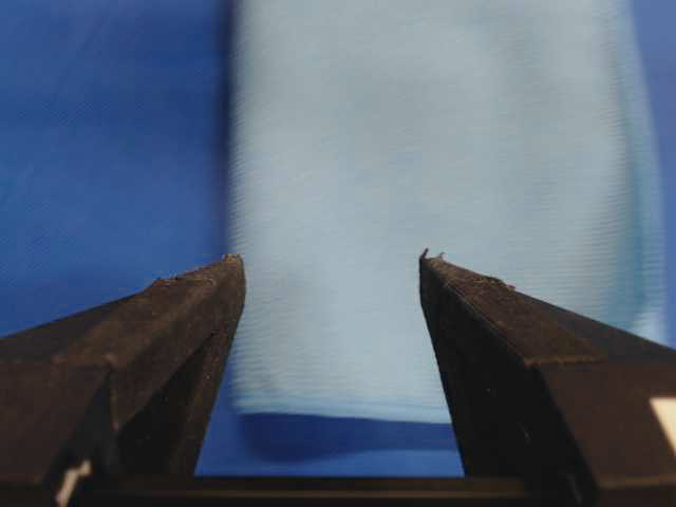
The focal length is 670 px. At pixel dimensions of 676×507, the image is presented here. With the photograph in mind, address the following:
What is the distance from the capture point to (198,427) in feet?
0.434

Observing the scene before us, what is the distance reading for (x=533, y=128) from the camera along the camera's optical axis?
0.783 ft

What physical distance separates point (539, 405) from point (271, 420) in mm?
141

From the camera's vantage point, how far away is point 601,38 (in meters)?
0.255

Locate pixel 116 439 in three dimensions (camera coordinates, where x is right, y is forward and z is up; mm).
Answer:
(-29, 92, -26)

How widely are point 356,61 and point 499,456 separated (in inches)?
6.38

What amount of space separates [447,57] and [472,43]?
0.039 ft

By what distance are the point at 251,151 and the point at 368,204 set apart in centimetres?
4.3

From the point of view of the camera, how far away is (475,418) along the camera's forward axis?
0.411ft

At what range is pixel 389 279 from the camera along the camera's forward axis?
0.727ft

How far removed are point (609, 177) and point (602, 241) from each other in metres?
0.024

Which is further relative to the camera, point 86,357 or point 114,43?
point 114,43

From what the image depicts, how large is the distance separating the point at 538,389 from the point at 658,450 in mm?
19

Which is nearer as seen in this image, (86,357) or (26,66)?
(86,357)

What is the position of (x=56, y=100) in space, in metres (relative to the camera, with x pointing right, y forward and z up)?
(-0.102, 0.253, 0.056)

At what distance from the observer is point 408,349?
8.58 inches

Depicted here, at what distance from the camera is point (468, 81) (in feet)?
0.782

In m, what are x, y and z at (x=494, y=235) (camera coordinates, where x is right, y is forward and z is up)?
(0.057, 0.228, 0.005)

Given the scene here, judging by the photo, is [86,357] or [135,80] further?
[135,80]

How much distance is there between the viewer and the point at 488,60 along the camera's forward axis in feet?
0.795

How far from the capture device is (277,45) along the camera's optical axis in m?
0.241
